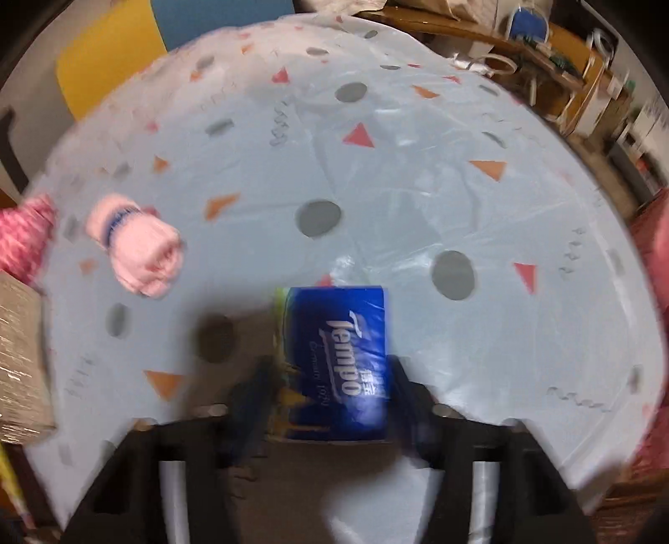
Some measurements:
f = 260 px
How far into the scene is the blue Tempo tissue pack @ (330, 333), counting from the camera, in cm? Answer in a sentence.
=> In this image, the depth of the blue Tempo tissue pack @ (330, 333) is roughly 10.2 centimetres.
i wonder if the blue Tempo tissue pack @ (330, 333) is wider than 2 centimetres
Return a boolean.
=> true
